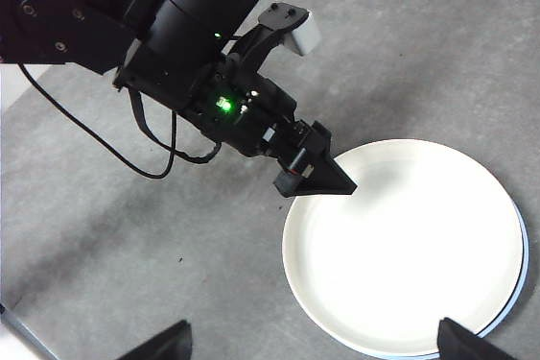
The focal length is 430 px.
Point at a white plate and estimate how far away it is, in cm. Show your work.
Pixel: (427, 245)
Opposite edges: (328, 332), (486, 170)
Size in pixels = √((486 − 328)² + (332 − 170)²) = 226 px
Real size ≈ 20.0 cm
Depth = focal length × real size / size in pixels = 430 × 20.0 / 226 = 38.1 cm
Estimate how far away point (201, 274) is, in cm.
45.0
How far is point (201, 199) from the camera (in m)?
0.497
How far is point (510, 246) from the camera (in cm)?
35.9
